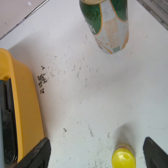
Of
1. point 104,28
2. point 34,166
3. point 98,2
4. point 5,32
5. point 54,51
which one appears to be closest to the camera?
point 34,166

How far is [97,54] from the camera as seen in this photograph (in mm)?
242

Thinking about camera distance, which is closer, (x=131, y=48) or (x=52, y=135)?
(x=131, y=48)

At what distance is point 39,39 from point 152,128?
1.095 ft

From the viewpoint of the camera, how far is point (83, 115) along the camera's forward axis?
8.84 inches

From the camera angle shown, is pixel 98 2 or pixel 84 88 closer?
pixel 98 2

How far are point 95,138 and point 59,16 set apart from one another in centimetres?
30.4

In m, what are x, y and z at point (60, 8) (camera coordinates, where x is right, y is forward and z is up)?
(-0.066, 0.322, 0.203)

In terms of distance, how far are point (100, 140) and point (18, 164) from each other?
0.154 meters

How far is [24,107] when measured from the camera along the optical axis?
21.0 centimetres

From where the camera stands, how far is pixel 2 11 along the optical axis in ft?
1.218

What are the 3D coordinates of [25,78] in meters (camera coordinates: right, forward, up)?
(-0.117, 0.246, 0.010)

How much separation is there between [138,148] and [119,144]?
3.0 cm

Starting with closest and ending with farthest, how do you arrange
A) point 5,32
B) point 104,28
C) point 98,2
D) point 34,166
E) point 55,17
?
point 34,166
point 98,2
point 104,28
point 55,17
point 5,32

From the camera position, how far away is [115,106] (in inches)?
8.01

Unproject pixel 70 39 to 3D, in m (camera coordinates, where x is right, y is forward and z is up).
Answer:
(-0.032, 0.282, 0.104)

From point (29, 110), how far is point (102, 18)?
19.2cm

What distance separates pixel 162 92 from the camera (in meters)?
0.177

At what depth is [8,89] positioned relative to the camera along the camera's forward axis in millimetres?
242

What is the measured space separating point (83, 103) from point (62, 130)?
0.067 metres

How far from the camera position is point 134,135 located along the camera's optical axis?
18.2 centimetres

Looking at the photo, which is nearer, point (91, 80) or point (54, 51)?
point (91, 80)

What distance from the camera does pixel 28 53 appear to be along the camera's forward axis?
1.071 ft
